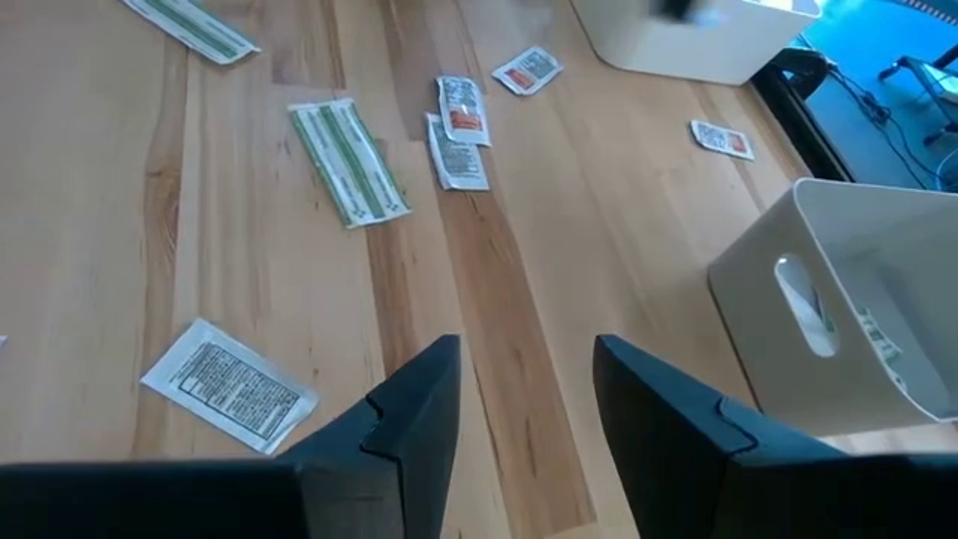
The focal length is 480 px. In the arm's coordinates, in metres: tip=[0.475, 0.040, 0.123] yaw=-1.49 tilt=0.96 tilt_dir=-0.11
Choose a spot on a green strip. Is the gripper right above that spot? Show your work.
Green strip: pixel (348, 156)
Spot straight below the gripper: (437, 464)
Offset right in the picture ≈ -0.065 m
Offset up in the picture ≈ 0.165 m
Picture right, in the arm's axes = (cos(yaw), sin(yaw)) = (cos(-1.49), sin(-1.49)) = (0.081, -0.997)
Picture up, in the arm's axes = (-sin(yaw), cos(yaw)) = (0.997, 0.081)
Move = offset right × picture right + offset up × picture up = -0.065 × (0.081, -0.997) + 0.165 × (0.997, 0.081) = (0.159, 0.078) m
New position = tip + move = (0.475, 0.040) + (0.159, 0.078) = (0.634, 0.118) m
Distance to move = √(0.159² + 0.078²) = 0.177 m
Lined up (within 0.02 m)? 0.177 ≥ 0.02, so no
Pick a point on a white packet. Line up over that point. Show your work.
White packet: pixel (229, 384)
Spot straight below the gripper: (437, 464)
Offset right in the picture ≈ -0.092 m
Offset up in the picture ≈ 0.027 m
Picture right, in the arm's axes = (cos(yaw), sin(yaw)) = (cos(-1.49), sin(-1.49)) = (0.081, -0.997)
Picture up, in the arm's axes = (-sin(yaw), cos(yaw)) = (0.997, 0.081)
Move = offset right × picture right + offset up × picture up = -0.092 × (0.081, -0.997) + 0.027 × (0.997, 0.081) = (0.019, 0.094) m
New position = tip + move = (0.475, 0.040) + (0.019, 0.094) = (0.494, 0.134) m
Distance to move = √(0.019² + 0.094²) = 0.096 m
Lined up before moving (within 0.02 m)? 0.096 ≥ 0.02, so no
